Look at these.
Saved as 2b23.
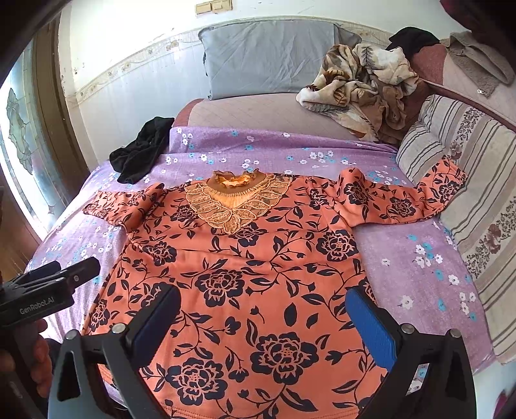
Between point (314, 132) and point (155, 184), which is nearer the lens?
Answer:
point (155, 184)
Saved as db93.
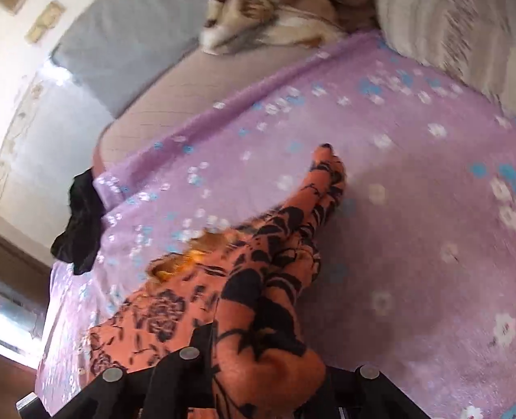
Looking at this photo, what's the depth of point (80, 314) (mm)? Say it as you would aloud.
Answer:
four hundred sixty-nine millimetres
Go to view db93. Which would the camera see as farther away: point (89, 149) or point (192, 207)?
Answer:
point (89, 149)
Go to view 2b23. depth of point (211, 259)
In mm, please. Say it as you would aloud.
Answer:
three hundred twenty-two millimetres
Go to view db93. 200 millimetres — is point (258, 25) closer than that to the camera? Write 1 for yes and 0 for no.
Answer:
0
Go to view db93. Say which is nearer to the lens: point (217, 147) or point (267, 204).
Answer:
point (267, 204)
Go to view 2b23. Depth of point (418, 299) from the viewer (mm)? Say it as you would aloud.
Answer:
two hundred twenty-five millimetres
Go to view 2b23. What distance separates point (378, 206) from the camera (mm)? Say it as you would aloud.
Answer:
three hundred ninety-nine millimetres
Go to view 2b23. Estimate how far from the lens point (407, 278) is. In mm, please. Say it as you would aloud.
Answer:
two hundred fifty-nine millimetres
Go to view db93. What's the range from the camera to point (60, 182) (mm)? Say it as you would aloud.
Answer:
one thousand three hundred fifteen millimetres
